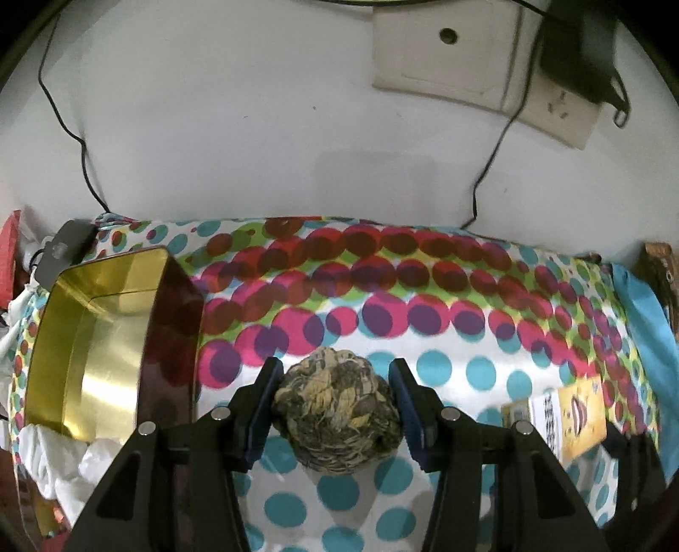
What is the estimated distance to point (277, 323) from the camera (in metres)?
0.167

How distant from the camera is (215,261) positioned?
197 millimetres

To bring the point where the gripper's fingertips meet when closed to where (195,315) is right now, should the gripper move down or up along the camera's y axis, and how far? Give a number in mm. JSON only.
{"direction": "up", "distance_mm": 19}

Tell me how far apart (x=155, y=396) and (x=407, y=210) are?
219 mm

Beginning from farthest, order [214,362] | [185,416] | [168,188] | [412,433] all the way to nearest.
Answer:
1. [168,188]
2. [214,362]
3. [185,416]
4. [412,433]

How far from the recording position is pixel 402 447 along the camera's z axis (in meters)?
0.126

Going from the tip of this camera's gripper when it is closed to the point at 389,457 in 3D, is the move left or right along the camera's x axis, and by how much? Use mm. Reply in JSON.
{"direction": "right", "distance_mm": 31}

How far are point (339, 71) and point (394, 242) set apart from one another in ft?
0.442

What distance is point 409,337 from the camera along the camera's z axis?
0.161m

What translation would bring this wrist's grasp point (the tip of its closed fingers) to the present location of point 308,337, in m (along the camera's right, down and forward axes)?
(-0.017, -0.007, 0.032)

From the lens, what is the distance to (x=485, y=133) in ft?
0.428

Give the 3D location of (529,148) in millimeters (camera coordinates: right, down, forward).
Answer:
(140, -105, 128)

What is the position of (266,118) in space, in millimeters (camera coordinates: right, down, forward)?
(-47, -118, 144)

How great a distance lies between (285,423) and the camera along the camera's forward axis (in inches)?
3.40

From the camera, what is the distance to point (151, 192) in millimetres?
200

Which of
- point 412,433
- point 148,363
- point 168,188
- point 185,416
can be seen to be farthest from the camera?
point 168,188

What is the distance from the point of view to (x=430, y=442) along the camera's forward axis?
63 mm

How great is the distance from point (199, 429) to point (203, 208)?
216mm

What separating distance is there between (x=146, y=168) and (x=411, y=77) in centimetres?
22.9

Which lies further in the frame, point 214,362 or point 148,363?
point 214,362

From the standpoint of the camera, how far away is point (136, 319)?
164 millimetres

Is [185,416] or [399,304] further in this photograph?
[399,304]

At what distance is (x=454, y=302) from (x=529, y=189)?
11.8 cm

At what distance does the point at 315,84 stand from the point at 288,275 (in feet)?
0.440

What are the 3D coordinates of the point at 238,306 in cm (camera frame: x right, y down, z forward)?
(-6.9, 1.0, 17.5)

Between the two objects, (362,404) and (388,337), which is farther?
(388,337)

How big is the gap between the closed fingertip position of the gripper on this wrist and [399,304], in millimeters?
67
